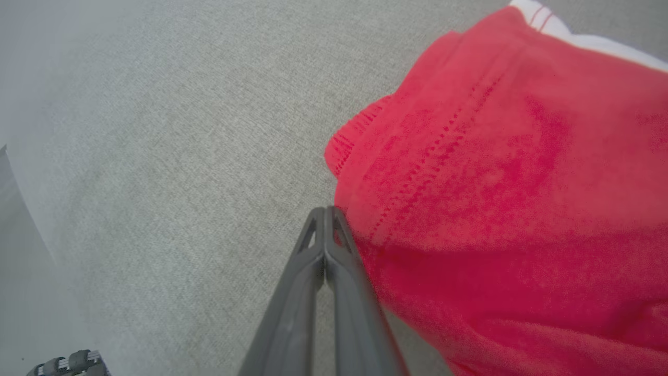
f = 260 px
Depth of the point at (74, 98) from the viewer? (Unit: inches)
The depth is 8.8 in.
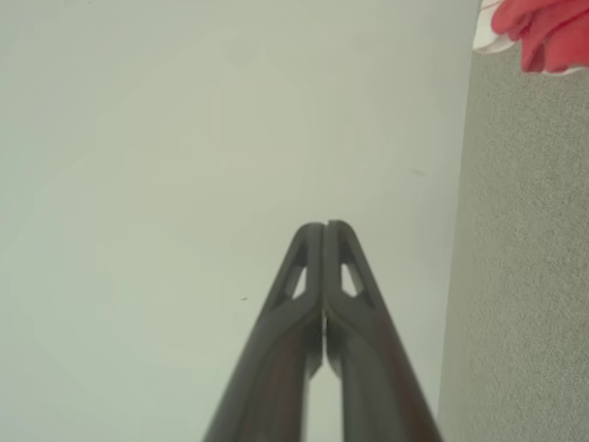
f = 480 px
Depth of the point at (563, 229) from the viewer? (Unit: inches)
The depth is 10.0 in.
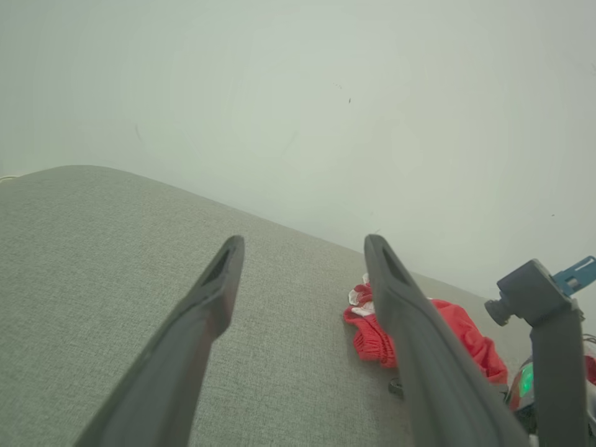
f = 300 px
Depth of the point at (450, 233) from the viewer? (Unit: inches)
The depth is 28.8 in.
